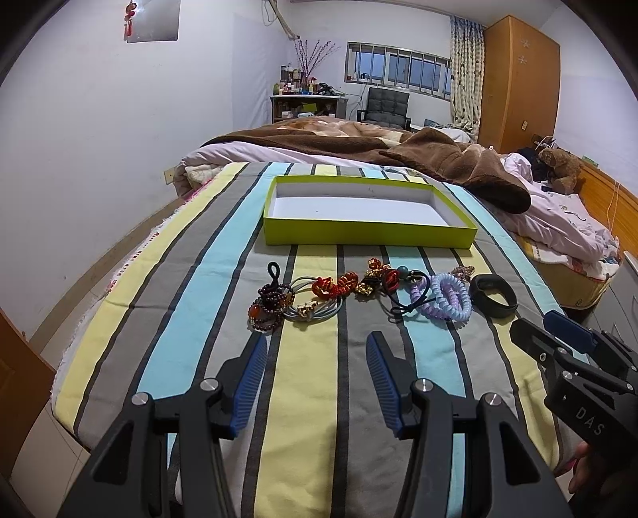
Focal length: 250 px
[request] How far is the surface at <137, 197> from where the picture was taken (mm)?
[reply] 1058 millimetres
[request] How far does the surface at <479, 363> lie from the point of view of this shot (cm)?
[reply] 16.4 centimetres
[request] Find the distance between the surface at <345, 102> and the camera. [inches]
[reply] 85.5 inches
